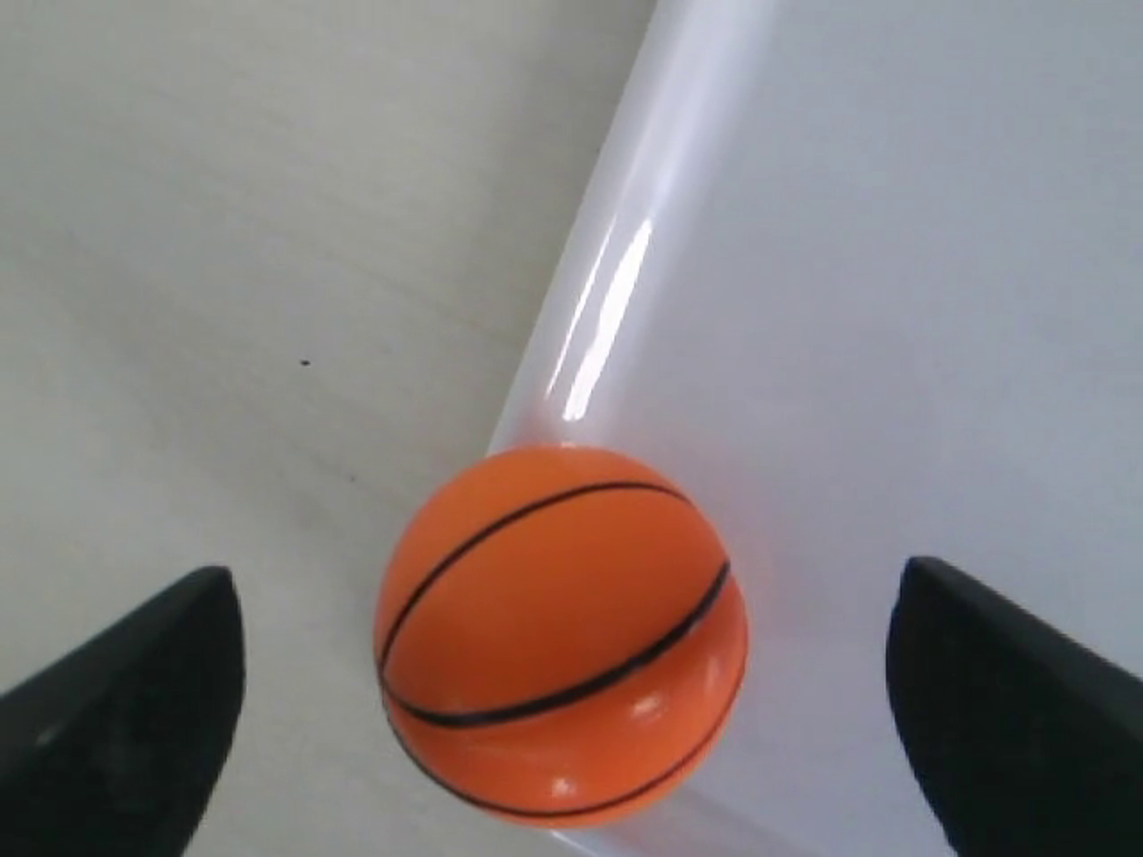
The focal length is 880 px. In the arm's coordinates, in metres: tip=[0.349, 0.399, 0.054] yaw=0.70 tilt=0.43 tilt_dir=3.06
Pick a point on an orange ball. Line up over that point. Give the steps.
Orange ball: pixel (558, 629)
Going straight down, the gripper lands at: (565, 627)
Error right in the picture: about 0.001 m
Error up in the picture: about 0.001 m
Picture right, in the arm's axes = (cos(yaw), sin(yaw)) = (cos(0.70), sin(0.70)) = (0.765, 0.644)
Picture up, in the arm's axes = (-sin(yaw), cos(yaw)) = (-0.644, 0.765)
Move = error right * picture right + error up * picture up = 0.001 * (0.765, 0.644) + 0.001 * (-0.644, 0.765) = (0.000, 0.001) m
Goal = tip + move = (0.349, 0.399) + (0.000, 0.001) = (0.349, 0.400) m
Length of the move = sqrt(0.000^2 + 0.001^2) = 0.001 m
Lined up before moving (within 0.02 m)? 0.001 < 0.02, so yes
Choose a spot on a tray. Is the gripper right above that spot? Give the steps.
Tray: pixel (929, 268)
Going straight down, the gripper lands at: (565, 627)
Error right in the picture: about 0.049 m
Error up in the picture: about 0.052 m
Picture right, in the arm's axes = (cos(yaw), sin(yaw)) = (cos(0.70), sin(0.70)) = (0.765, 0.644)
Picture up, in the arm's axes = (-sin(yaw), cos(yaw)) = (-0.644, 0.765)
Move = error right * picture right + error up * picture up = 0.049 * (0.765, 0.644) + 0.052 * (-0.644, 0.765) = (0.004, 0.071) m
Goal = tip + move = (0.349, 0.399) + (0.004, 0.071) = (0.353, 0.470) m
Length of the move = sqrt(0.004^2 + 0.071^2) = 0.071 m
Lined up (within 0.02 m)? 0.071 >= 0.02, so no
